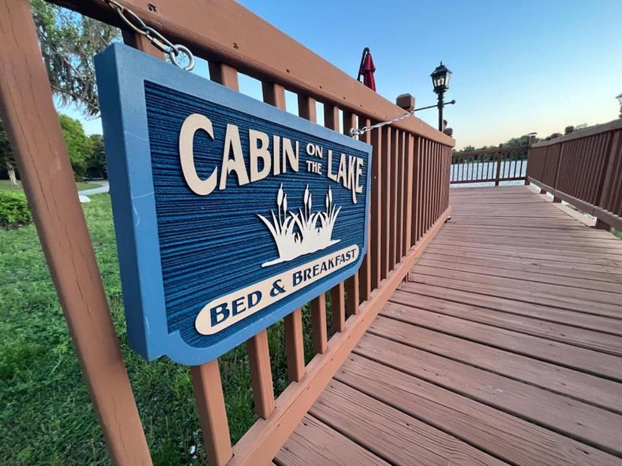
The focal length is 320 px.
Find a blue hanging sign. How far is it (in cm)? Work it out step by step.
Position in the image: (222, 207)
Endpoints: (118, 44), (284, 316)
Apparent size = sqrt((284 - 118)^2 + (316 - 44)^2) = 319 px
Actual size ≈ 65.0 cm
Distance from the camera = focal length * actual size / apparent size = 320 * 65.0 / 319 = 65.2 cm
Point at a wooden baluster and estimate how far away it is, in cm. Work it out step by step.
Position in the image: (261, 338)
Endpoints: (222, 64), (266, 416)
Apparent size = sqrt((266 - 222)^2 + (416 - 64)^2) = 355 px
Actual size ≈ 93.3 cm
Distance from the camera = focal length * actual size / apparent size = 320 * 93.3 / 355 = 84.1 cm
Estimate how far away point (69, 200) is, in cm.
53.9
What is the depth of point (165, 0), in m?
0.588
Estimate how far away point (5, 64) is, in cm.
47.6
